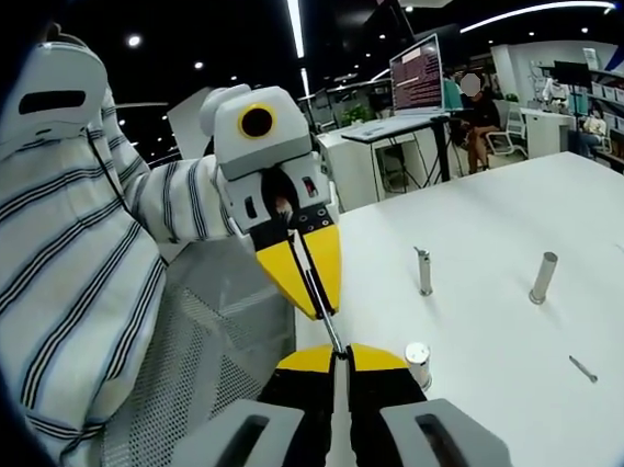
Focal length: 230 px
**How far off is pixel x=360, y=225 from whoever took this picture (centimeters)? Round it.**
49 cm

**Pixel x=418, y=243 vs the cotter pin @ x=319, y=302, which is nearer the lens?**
the cotter pin @ x=319, y=302

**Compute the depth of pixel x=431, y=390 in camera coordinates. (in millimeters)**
158 mm

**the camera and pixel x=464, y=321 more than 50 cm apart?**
no

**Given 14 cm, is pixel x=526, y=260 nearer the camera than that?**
no

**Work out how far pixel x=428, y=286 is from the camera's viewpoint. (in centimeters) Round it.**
26 cm

